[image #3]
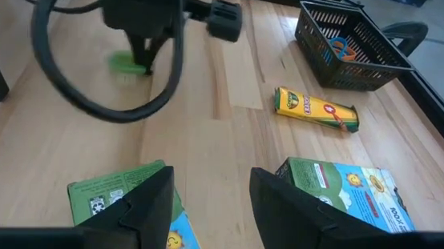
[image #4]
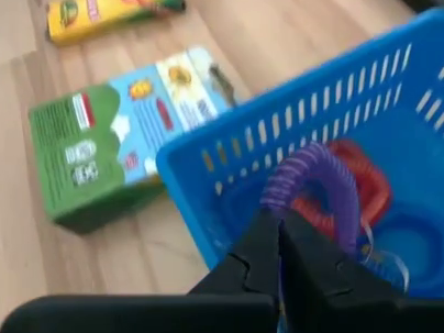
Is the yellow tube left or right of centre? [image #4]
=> left
